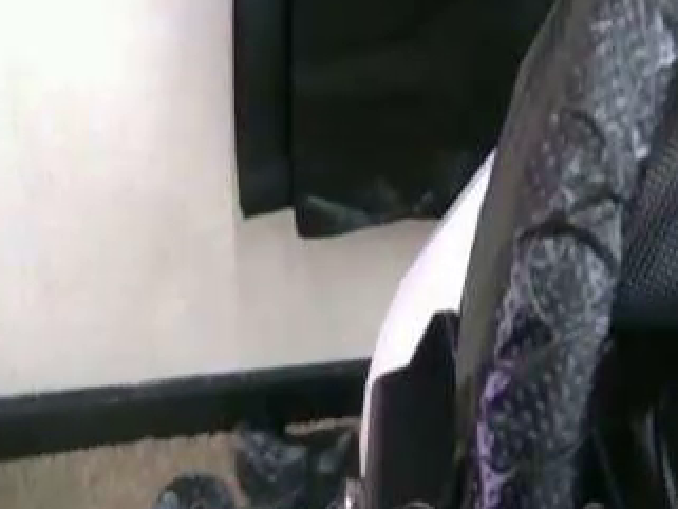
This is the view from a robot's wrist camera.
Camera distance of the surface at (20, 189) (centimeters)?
roughly 40.7 cm
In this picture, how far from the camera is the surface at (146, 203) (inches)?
roughly 17.1 in
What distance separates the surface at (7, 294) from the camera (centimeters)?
roughly 44.7 cm
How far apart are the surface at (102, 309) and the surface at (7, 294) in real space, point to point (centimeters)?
roughly 5.6 cm
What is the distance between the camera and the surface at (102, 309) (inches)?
roughly 18.6 in
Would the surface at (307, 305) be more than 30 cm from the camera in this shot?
yes
